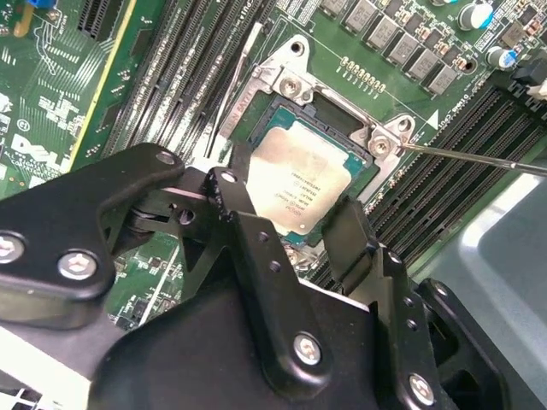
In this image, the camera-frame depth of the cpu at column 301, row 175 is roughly 15.0 cm.
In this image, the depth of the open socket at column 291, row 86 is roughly 13.7 cm.
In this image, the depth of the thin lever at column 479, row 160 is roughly 10.9 cm.
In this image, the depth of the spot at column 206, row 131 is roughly 14.7 cm.
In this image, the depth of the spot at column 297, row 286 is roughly 7.5 cm.
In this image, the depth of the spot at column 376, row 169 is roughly 15.7 cm.
